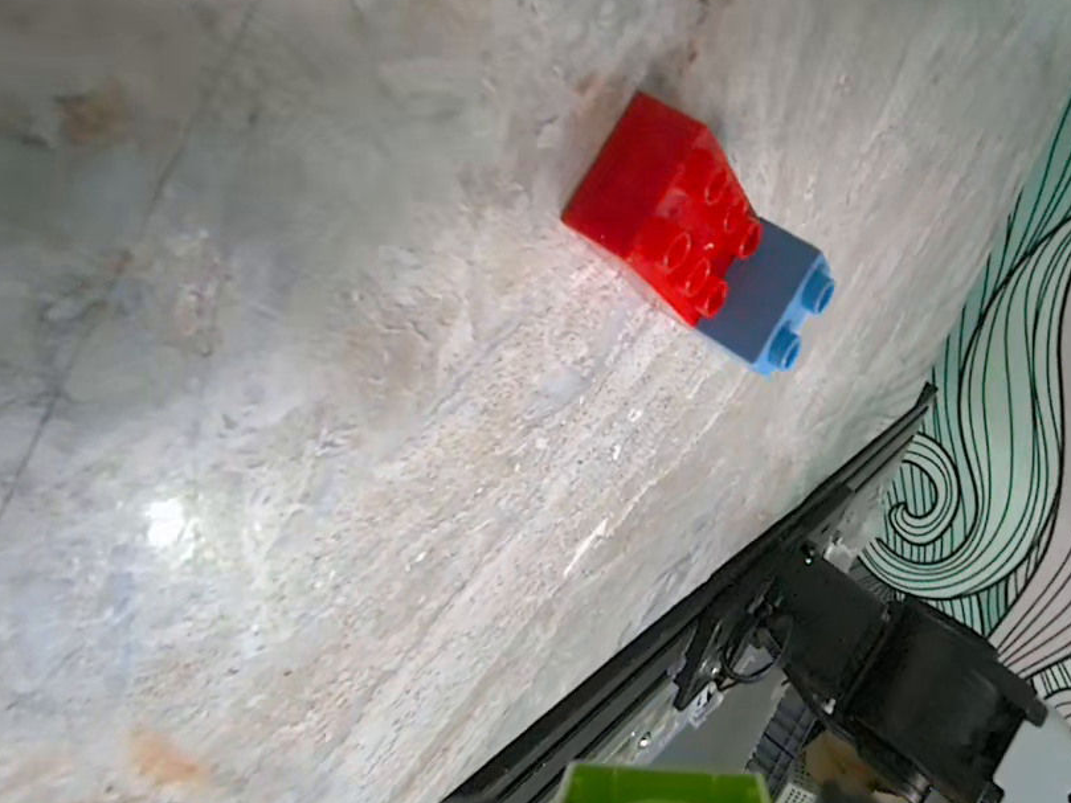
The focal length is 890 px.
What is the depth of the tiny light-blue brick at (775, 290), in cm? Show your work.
Real size ≈ 3.1 cm
Edge pixels: (738, 357), (804, 241)
Size in the image = √((804 − 738)² + (357 − 241)²) = 133 px
Depth = focal length × real size / size in the image = 890 × 3.1 / 133 = 20.7 cm
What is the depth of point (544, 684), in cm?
31.7
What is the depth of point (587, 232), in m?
0.187
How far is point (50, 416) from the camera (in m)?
0.116
